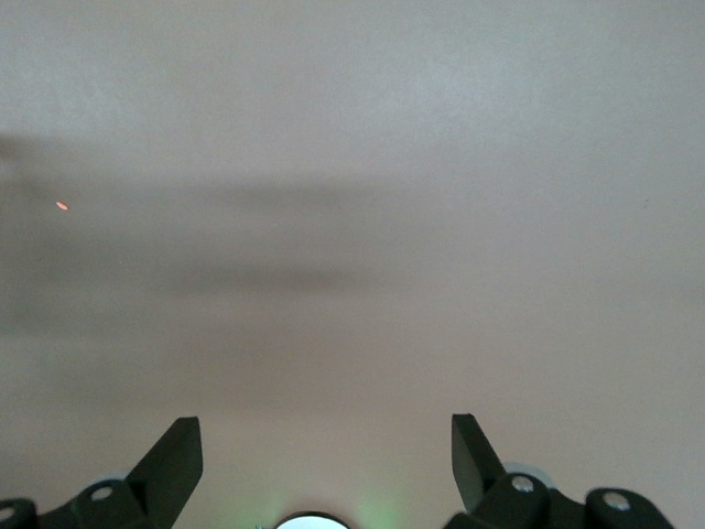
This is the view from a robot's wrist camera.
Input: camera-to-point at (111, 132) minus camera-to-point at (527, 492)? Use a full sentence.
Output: Relative to the camera, the point at (111, 132) is deeper than the point at (527, 492) by 40.2cm.
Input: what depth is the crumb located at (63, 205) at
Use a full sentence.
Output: Relative to the camera, the crumb located at (63, 205) sits at a depth of 53.2cm.
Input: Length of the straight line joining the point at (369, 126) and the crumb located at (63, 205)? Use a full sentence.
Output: The point at (369, 126) and the crumb located at (63, 205) sit about 39.6cm from each other.
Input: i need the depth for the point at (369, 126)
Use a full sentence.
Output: The estimated depth of the point at (369, 126) from the camera is 48.3cm.
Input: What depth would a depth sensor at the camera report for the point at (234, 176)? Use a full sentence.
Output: The distance between the lens and the point at (234, 176) is 51.0cm.
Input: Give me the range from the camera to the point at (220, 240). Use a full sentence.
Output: The z-distance from the camera to the point at (220, 240) is 53.5cm.
